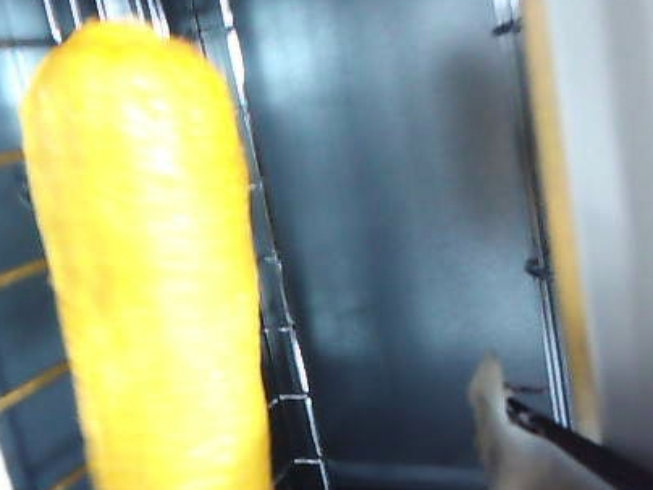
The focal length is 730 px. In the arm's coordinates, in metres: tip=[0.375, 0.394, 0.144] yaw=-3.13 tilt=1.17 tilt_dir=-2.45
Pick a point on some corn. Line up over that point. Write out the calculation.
Corn: at (152, 332)
Where the gripper would land: (236, 403)
Error right in the picture ≈ -0.015 m
Error up in the picture ≈ 0.011 m
Picture right, in the arm's axes = (cos(yaw), sin(yaw)) = (cos(-3.13), sin(-3.13)) = (-1.000, -0.012)
Picture up, in the arm's axes = (-sin(yaw), cos(yaw)) = (0.012, -1.000)
Move = error right × picture right + error up × picture up = -0.015 × (-1.000, -0.012) + 0.011 × (0.012, -1.000) = (0.015, -0.011) m
Target = tip + move = (0.375, 0.394) + (0.015, -0.011) = (0.390, 0.383) m
Length of the move = √(0.015² + (-0.011)²) = 0.019 m
Already lined up (within 0.02 m)? 0.019 < 0.02, so yes
